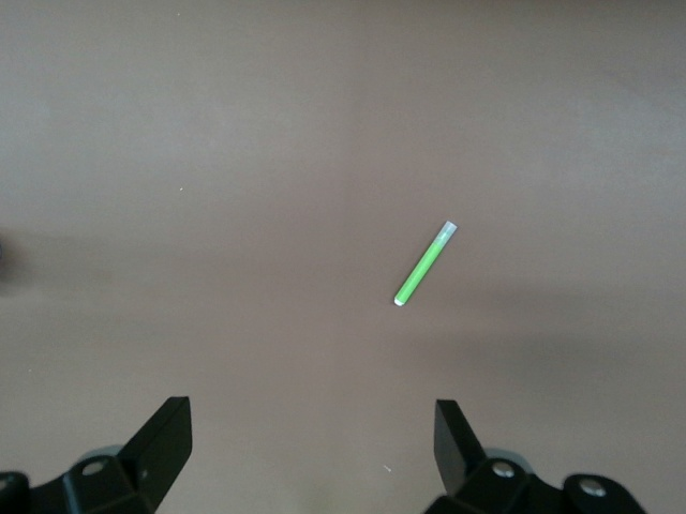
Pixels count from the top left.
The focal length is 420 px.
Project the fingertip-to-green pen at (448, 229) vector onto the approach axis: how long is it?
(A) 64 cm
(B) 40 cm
B
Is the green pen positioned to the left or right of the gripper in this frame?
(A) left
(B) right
B
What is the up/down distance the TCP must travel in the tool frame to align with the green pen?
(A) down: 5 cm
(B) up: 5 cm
B
